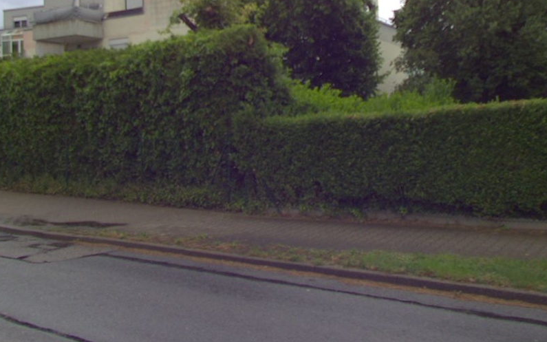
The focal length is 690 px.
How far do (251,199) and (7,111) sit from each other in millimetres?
8203

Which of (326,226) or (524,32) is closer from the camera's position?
(326,226)

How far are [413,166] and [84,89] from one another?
7807 mm

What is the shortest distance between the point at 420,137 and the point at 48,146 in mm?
9609

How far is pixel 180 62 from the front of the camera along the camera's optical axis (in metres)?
12.6

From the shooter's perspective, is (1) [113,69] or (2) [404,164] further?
(1) [113,69]

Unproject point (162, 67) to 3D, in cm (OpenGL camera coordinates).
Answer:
(-213, 194, -1301)

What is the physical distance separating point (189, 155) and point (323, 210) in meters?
3.15

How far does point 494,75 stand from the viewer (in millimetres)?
25680

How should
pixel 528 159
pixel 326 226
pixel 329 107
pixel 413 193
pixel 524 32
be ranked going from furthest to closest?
1. pixel 524 32
2. pixel 329 107
3. pixel 413 193
4. pixel 326 226
5. pixel 528 159

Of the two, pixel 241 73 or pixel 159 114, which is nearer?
pixel 241 73

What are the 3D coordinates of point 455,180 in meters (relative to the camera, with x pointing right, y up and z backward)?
(2.63, -0.13, -10.05)

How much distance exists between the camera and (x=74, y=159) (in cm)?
1564

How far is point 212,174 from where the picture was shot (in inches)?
483

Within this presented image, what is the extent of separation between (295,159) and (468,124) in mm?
2840

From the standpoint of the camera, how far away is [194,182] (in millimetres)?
13091

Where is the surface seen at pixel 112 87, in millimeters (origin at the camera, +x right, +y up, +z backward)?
(-3297, 1662, -13887)

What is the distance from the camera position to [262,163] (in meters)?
11.6

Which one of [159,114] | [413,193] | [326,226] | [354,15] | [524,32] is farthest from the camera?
[524,32]

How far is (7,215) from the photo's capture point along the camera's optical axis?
41.2 ft

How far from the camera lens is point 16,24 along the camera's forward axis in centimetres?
6872

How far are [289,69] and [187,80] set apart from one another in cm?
188

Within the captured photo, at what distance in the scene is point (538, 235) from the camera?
30.3 ft
